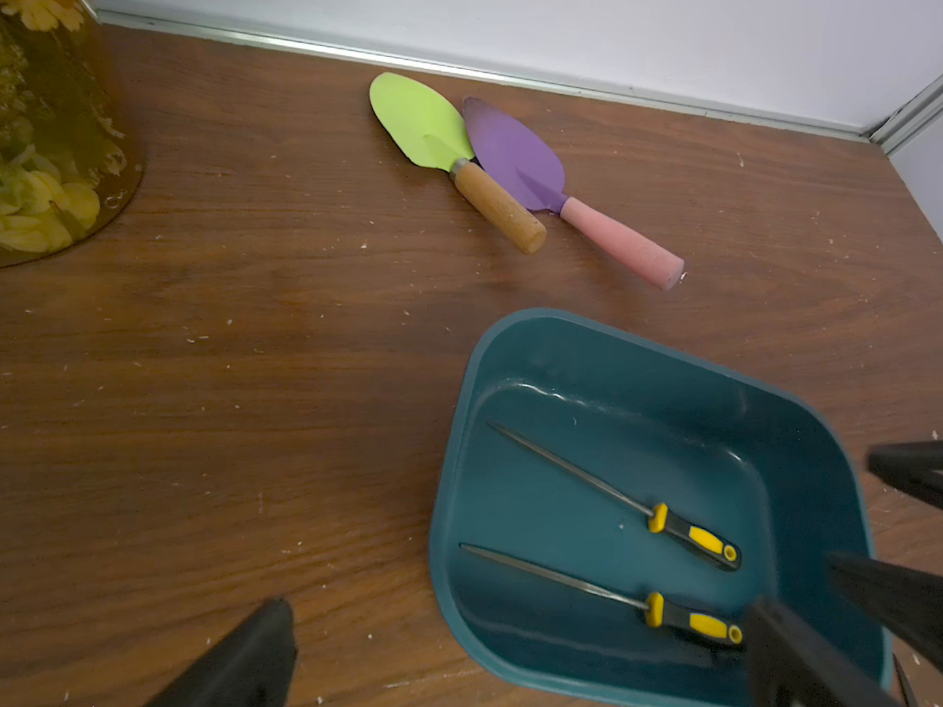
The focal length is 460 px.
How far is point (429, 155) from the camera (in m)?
0.352
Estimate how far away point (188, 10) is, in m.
0.344
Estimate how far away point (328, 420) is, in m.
0.258
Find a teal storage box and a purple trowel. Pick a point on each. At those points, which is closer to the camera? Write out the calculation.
Teal storage box: pixel (699, 439), depth ≈ 32.0 cm
Purple trowel: pixel (515, 155), depth ≈ 38.1 cm
Compare the depths: 32.0 < 38.1
Closer: teal storage box
